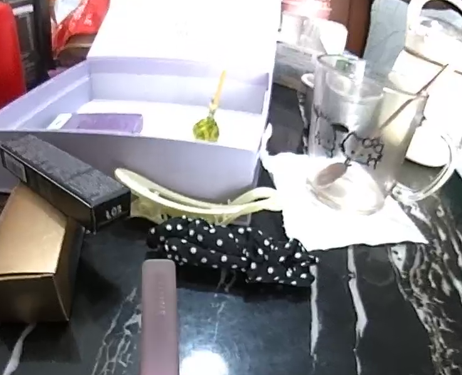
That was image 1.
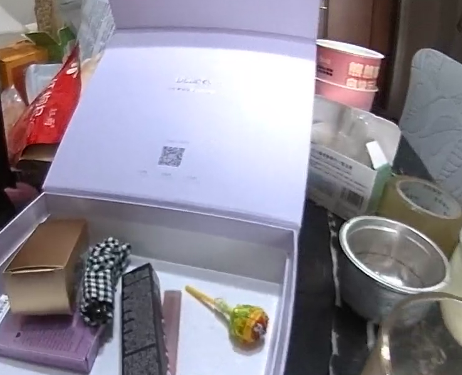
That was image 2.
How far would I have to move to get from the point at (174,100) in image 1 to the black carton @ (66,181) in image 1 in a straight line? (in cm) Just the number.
28.0
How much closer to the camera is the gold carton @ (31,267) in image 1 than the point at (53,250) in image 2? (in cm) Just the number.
8.6
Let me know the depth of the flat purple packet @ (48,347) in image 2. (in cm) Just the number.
21.3
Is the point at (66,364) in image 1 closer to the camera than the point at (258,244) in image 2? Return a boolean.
True
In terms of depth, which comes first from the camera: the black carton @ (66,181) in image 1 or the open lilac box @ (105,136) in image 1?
black carton
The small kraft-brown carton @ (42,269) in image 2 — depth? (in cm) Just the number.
22.1
